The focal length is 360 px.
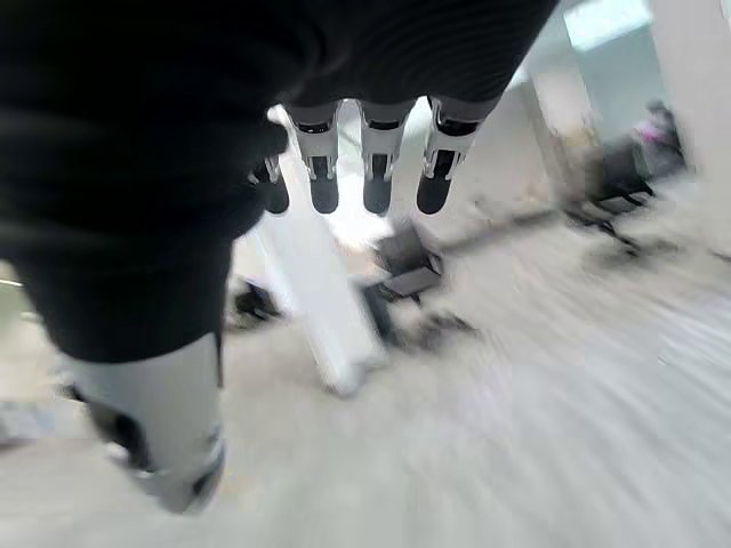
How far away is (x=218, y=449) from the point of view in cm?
9.7

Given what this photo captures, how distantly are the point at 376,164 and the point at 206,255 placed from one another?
13.0 cm

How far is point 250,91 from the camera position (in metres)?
0.056

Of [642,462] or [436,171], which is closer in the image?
[436,171]

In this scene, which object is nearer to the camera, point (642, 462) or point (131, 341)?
point (131, 341)

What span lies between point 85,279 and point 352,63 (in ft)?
0.195

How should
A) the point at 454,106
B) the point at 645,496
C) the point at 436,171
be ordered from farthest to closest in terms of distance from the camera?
the point at 645,496 > the point at 436,171 > the point at 454,106

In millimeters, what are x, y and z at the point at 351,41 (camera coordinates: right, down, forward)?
(1, -44, 64)

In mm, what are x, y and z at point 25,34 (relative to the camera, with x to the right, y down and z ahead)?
(-38, -30, 42)

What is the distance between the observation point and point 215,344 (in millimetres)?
73

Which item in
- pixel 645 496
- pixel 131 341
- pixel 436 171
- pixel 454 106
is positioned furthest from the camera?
pixel 645 496

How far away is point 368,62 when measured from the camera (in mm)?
69

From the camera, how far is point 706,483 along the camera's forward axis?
894 millimetres

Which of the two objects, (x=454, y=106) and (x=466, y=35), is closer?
(x=466, y=35)

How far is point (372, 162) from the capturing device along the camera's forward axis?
0.171 metres

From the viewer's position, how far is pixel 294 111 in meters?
0.124

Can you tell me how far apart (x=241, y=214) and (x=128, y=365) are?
32mm

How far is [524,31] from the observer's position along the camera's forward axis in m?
0.074

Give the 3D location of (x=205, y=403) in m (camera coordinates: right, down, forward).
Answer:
(-0.029, 0.024, 0.075)

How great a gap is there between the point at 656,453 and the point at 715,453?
13.6 cm

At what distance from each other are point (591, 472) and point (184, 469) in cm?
132.7

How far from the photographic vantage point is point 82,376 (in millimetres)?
61

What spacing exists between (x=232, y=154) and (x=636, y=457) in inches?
55.55
